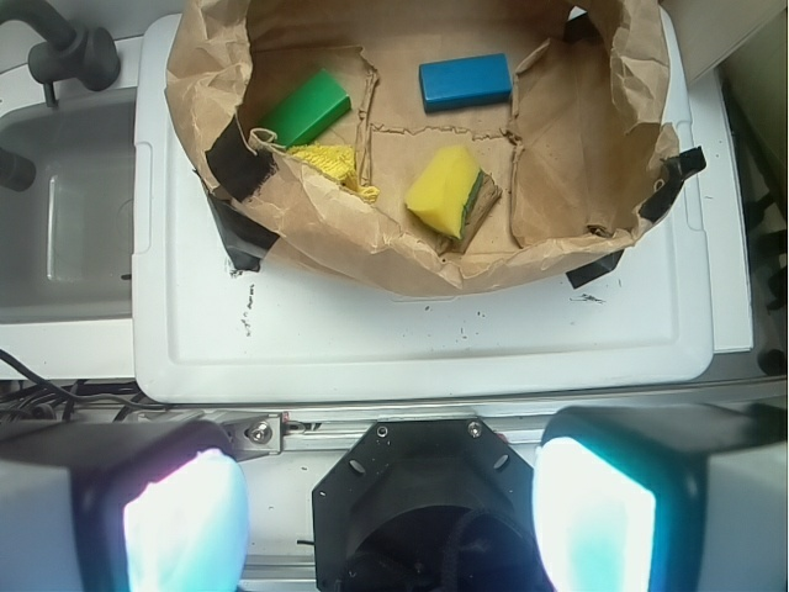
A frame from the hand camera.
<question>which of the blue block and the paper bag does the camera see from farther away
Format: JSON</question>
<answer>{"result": "blue block"}</answer>
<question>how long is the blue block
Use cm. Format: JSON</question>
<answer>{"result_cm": 6.3}</answer>
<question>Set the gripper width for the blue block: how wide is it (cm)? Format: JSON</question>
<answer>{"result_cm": 3.4}</answer>
